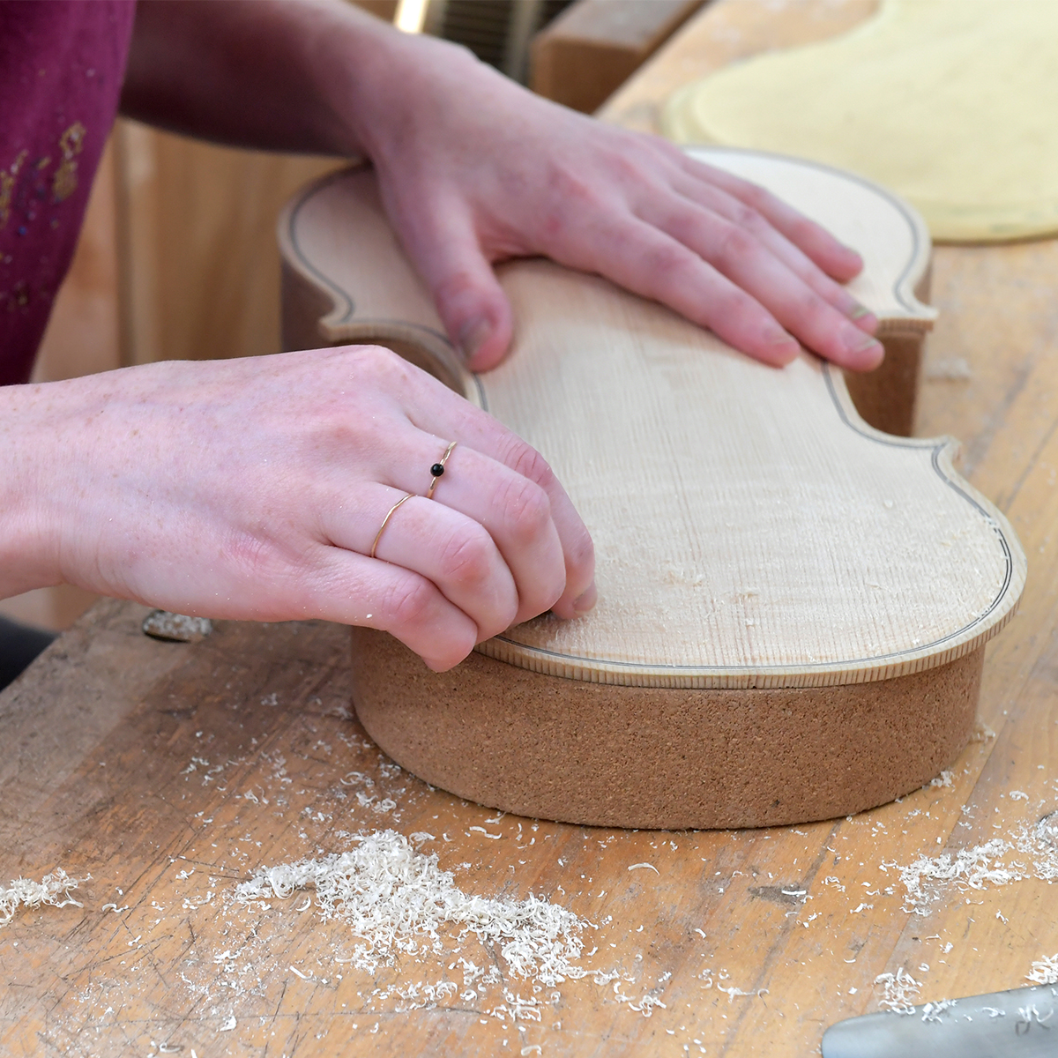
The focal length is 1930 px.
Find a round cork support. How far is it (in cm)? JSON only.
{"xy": [661, 739], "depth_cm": 53.4}
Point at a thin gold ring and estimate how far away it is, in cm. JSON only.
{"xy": [387, 520], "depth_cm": 50.9}
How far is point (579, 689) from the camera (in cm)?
52.9
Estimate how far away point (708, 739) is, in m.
0.533
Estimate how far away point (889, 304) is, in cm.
71.9
